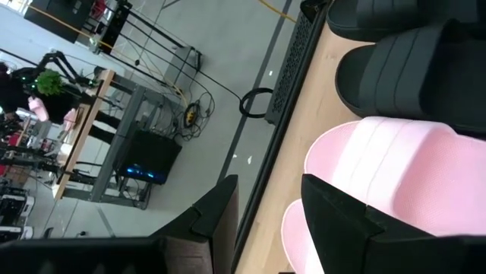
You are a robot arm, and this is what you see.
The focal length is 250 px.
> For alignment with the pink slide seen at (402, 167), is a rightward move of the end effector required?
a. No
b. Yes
b
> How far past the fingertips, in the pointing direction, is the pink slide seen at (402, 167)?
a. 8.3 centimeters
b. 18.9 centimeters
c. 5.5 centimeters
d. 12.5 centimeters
a
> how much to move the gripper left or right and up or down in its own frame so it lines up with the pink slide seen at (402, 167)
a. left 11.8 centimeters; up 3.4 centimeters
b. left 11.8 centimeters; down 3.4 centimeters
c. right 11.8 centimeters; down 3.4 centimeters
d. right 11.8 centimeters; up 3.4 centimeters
c
